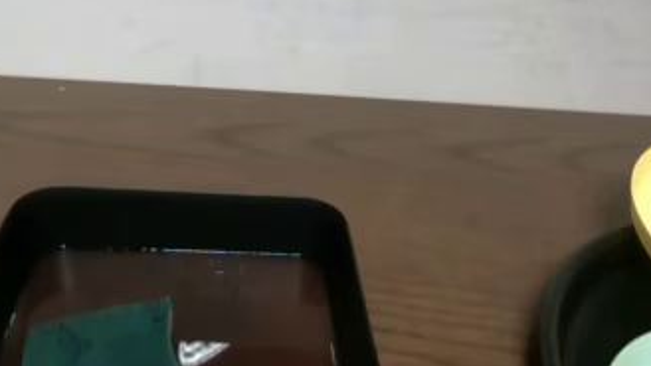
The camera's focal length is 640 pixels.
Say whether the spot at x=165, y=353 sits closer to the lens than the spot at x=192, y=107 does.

yes

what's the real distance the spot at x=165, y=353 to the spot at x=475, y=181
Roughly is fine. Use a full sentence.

The real-world distance between the spot at x=165, y=353 and the spot at x=475, y=181 is approximately 31 centimeters.

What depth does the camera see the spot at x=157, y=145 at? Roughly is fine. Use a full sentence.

The camera is separated from the spot at x=157, y=145 by 50 centimeters.

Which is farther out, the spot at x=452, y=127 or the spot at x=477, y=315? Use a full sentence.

When the spot at x=452, y=127 and the spot at x=477, y=315 are compared by camera distance, the farther is the spot at x=452, y=127.

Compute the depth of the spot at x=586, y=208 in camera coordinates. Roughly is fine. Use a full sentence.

From the lens, the spot at x=586, y=208 is about 49 centimeters away.

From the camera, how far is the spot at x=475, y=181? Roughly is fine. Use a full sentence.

As far as I can tell, the spot at x=475, y=181 is 51 centimeters from the camera.

